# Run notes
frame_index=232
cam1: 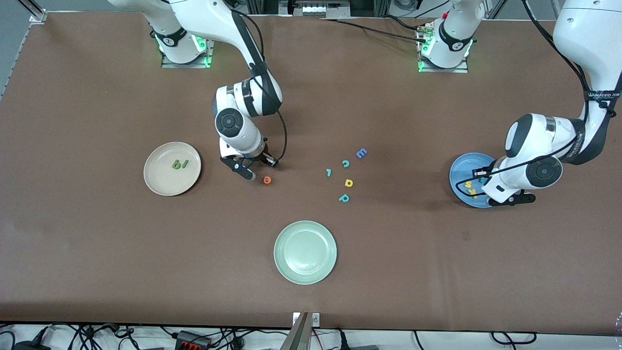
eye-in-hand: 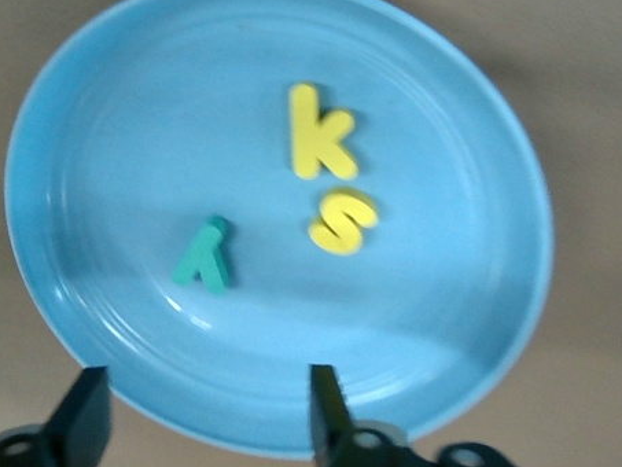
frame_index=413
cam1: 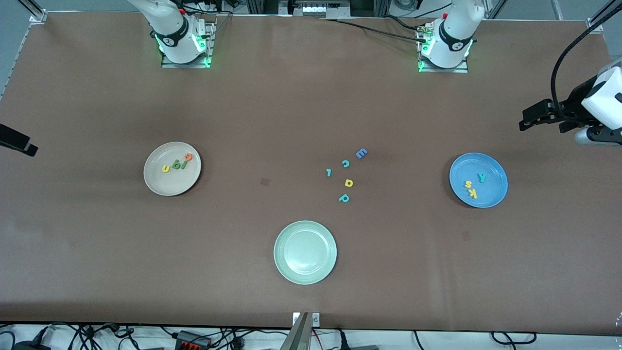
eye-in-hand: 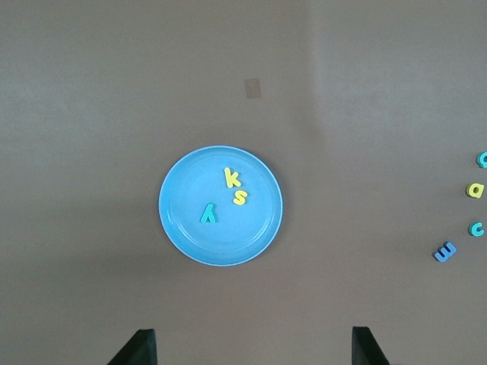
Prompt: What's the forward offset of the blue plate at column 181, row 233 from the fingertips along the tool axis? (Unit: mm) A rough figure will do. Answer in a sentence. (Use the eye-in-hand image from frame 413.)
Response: Counting only the direction the gripper points, the blue plate at column 181, row 233 is ahead of the jaw tips by 386 mm.

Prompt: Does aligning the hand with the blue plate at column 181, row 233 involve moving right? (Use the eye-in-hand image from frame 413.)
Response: Nope

